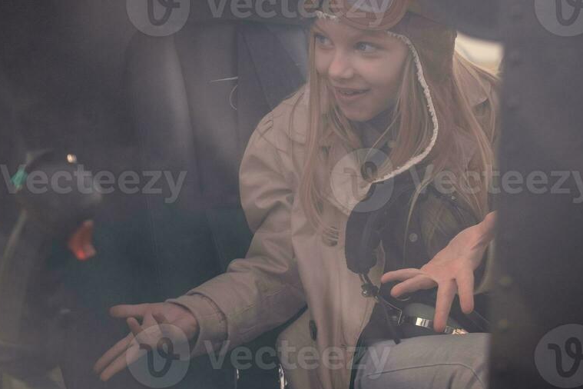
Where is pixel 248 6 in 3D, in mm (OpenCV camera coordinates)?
(-86, -367, 1416)

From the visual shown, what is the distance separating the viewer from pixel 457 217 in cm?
137

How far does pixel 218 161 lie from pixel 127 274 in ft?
0.92

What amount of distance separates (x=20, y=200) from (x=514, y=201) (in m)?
0.89

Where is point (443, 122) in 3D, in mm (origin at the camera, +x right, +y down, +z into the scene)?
(276, -131, 1368)

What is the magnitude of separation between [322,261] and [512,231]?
36cm

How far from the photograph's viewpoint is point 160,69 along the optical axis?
4.60 ft

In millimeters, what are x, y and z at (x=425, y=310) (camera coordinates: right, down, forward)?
(243, 213, 1363)

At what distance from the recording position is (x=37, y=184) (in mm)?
1080

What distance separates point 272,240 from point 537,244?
501mm

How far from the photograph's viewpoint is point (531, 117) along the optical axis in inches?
55.8

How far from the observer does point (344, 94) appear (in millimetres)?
1376

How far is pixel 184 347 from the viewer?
4.46 feet

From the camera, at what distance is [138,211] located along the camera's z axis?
1.37 metres

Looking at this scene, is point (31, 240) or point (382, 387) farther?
point (382, 387)

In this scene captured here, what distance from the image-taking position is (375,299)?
1.36m

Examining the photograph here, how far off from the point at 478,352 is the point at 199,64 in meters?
0.76

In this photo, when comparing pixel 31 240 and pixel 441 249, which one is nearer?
pixel 31 240

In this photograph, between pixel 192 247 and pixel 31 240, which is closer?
pixel 31 240

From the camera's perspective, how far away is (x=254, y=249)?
54.8 inches

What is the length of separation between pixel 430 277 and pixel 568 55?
0.50 metres
